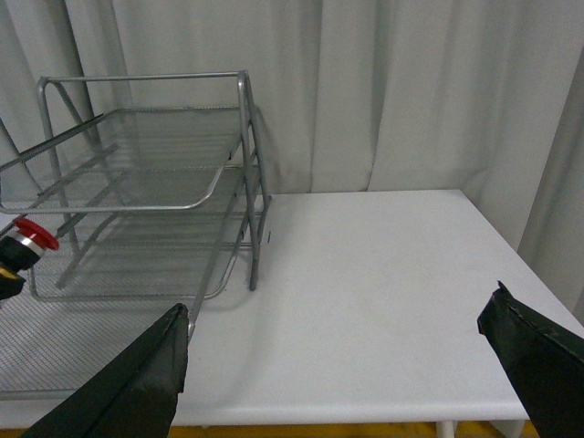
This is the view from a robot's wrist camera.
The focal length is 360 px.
Compared with the white table at 393,265, is the point at 259,179 closer to the camera? Write 1 for yes and 0 for no.
0
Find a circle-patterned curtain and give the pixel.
No circle-patterned curtain in this image.
Where in the image can you see a pale curtain?
410,90
